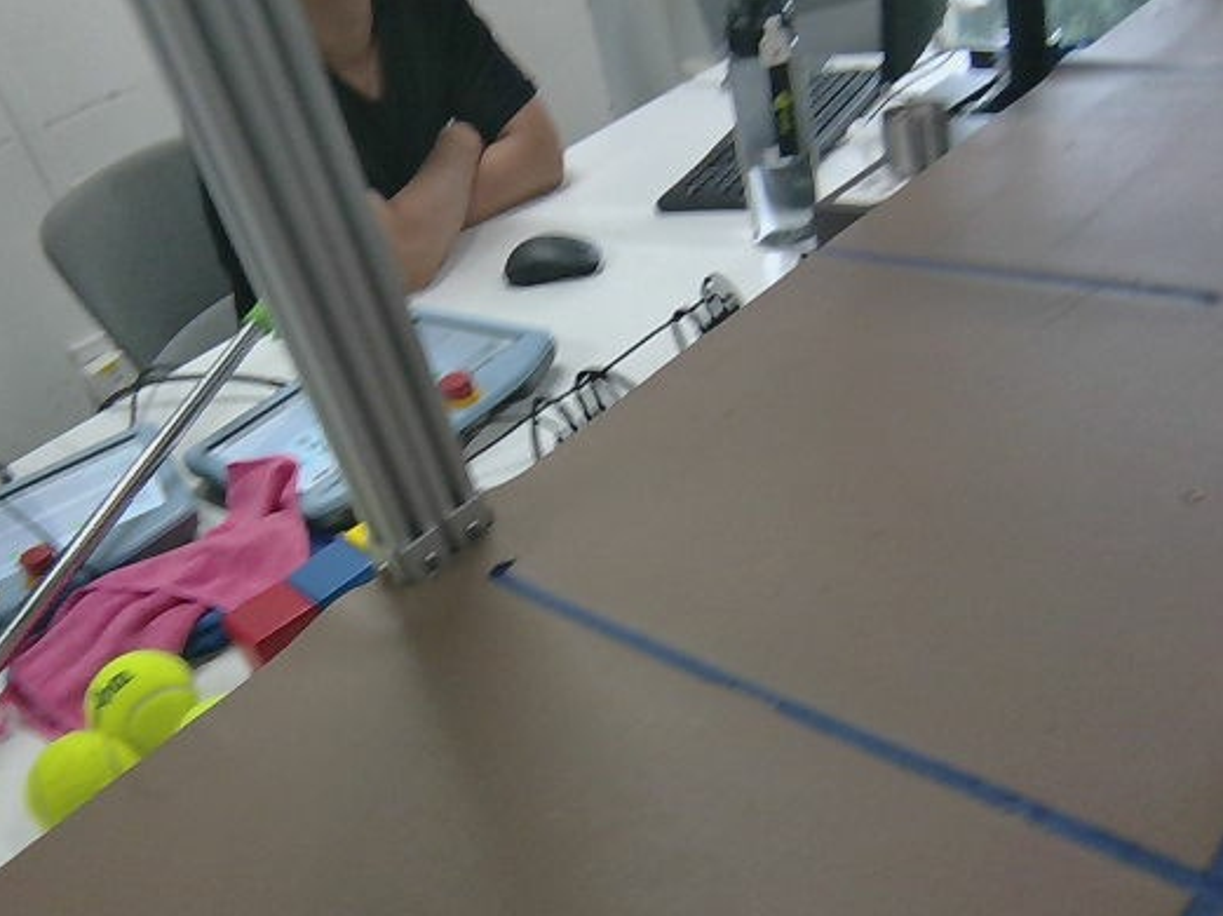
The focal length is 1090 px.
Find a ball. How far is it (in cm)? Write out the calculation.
Location: (137, 698)
Edge pixels: (114, 735), (169, 653)
Apparent span = √((169 - 114)² + (735 - 653)²) = 99 px
True span ≈ 7.0 cm
Distance = focal length × true span / apparent span = 1090 × 7.0 / 99 = 77.1 cm
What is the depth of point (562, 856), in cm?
45.2
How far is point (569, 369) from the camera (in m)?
1.084
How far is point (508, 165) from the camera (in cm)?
142.9
